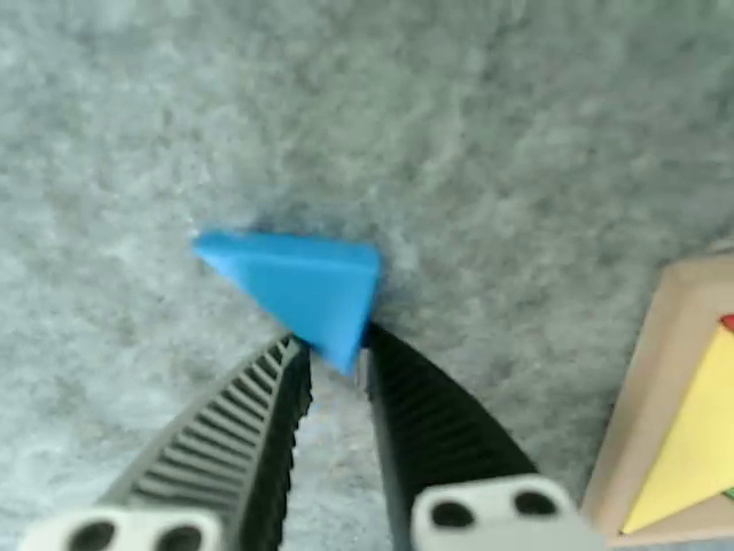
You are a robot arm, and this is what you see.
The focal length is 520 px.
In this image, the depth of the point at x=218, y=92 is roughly 0.08 m.
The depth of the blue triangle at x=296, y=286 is 0.10 m.
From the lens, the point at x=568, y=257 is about 0.10 m away.
